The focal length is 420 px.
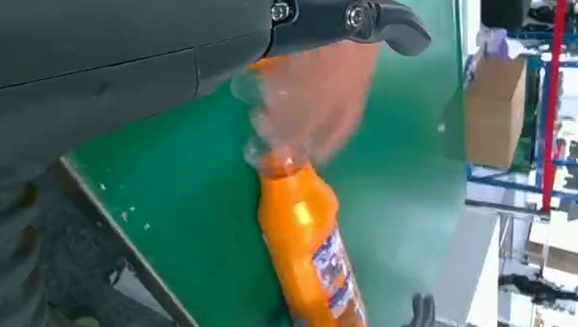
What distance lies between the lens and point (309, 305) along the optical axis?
43.7 cm

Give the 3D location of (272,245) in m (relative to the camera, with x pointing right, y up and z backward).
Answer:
(-0.015, -0.079, -0.416)

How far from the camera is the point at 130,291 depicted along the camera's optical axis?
121.6cm

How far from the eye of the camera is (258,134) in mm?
392

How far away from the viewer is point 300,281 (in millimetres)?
425

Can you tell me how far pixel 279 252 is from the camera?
41.5cm

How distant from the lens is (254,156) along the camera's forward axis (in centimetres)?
39.4

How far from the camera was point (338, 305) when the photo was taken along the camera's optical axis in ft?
1.48

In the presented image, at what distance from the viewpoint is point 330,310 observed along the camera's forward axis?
44.7 cm

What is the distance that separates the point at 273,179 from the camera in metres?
0.39
